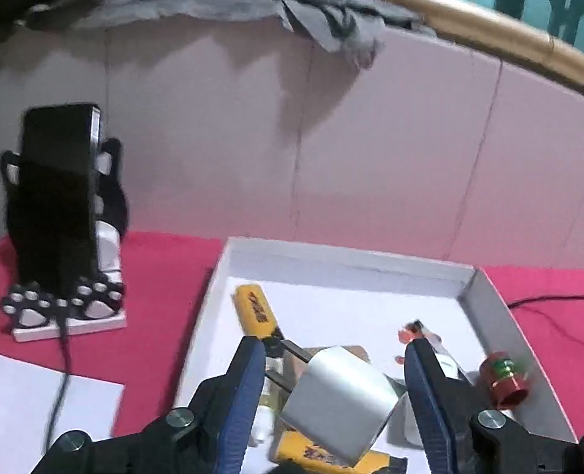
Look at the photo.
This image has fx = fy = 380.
closer: the surface at (20, 259) or the surface at (436, 421):
the surface at (436, 421)
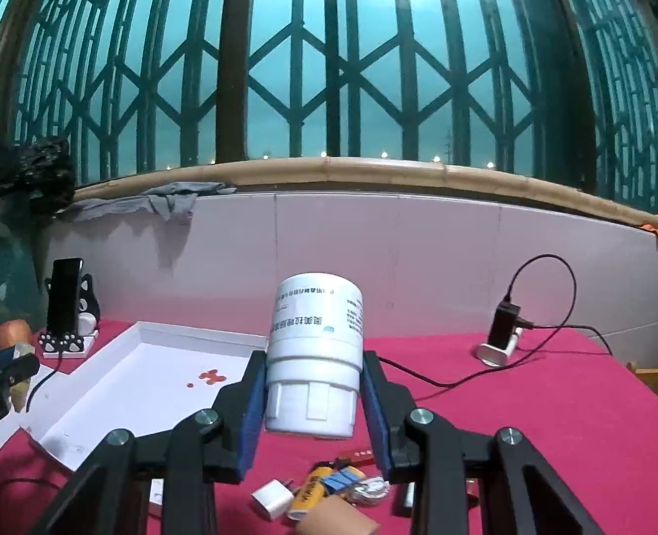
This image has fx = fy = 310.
closer: the surface at (533, 108) or the surface at (249, 517):
the surface at (249, 517)
